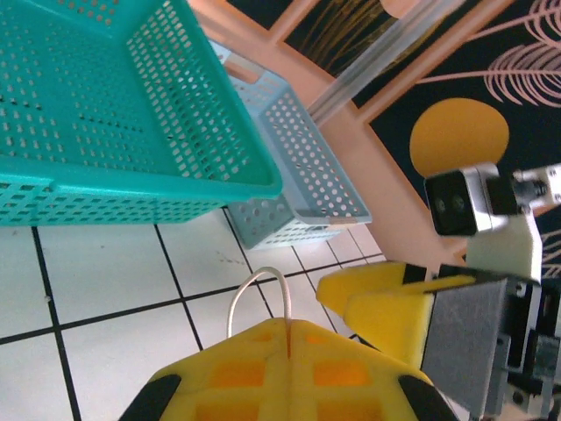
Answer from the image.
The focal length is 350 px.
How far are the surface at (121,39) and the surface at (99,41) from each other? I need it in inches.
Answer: 1.1 in
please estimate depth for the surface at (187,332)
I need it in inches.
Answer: 11.3 in
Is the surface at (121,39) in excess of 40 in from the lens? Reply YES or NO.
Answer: NO
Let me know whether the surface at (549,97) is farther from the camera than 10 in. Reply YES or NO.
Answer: YES
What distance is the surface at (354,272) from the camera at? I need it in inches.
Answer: 8.9 in
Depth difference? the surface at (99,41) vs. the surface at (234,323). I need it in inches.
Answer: 3.5 in
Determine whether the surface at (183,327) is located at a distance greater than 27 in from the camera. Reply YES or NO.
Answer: NO
